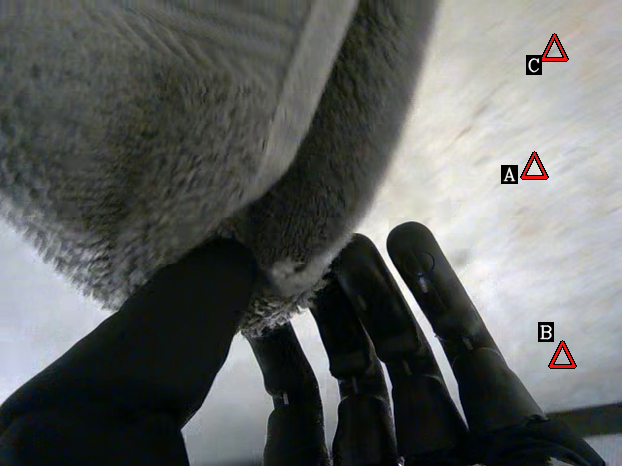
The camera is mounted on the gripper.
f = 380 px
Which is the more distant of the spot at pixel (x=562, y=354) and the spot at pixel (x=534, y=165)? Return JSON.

{"estimate": "spot at pixel (x=562, y=354)"}

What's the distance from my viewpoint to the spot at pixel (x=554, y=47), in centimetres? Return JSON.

{"estimate_cm": 49.0}

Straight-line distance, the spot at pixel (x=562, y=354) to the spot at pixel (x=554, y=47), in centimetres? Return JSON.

{"estimate_cm": 76.5}

